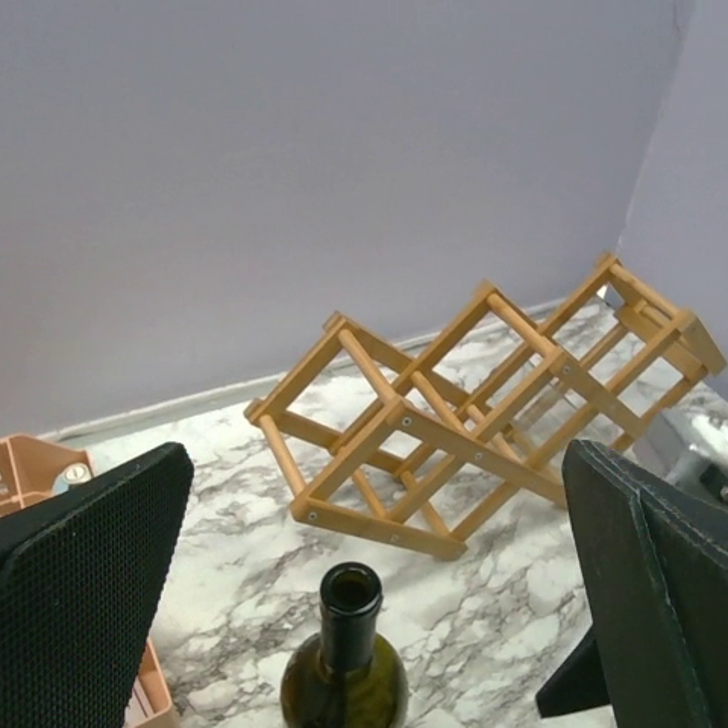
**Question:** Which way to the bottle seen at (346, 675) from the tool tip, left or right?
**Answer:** Left

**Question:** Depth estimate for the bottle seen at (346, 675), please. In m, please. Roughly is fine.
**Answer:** Approximately 0.34 m

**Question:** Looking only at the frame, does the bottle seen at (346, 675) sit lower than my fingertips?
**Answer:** Yes

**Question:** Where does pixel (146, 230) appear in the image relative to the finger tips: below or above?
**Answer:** Above

